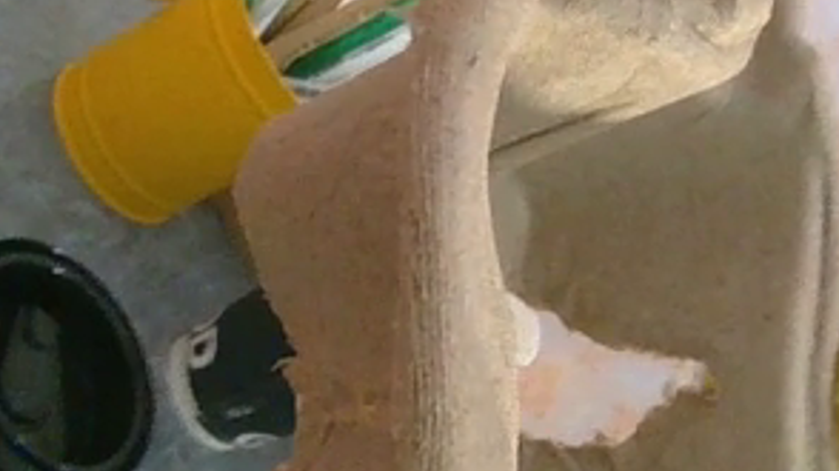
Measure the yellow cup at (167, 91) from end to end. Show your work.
True size ≈ 8.8 cm
Edge pixels: (133, 25), (219, 190)
Apparent size = √((219 - 133)² + (190 - 25)²) = 186 px
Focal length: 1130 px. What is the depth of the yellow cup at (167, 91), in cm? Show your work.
Distance = focal length · true size / apparent size = 1130 · 8.8 / 186 = 53.5 cm
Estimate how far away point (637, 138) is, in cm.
14.9
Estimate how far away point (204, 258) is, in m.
0.607
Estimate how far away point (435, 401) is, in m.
0.080
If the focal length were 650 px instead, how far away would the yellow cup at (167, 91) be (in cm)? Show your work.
Distance = focal length · true size / apparent size = 650 · 8.8 / 186 = 30.8 cm
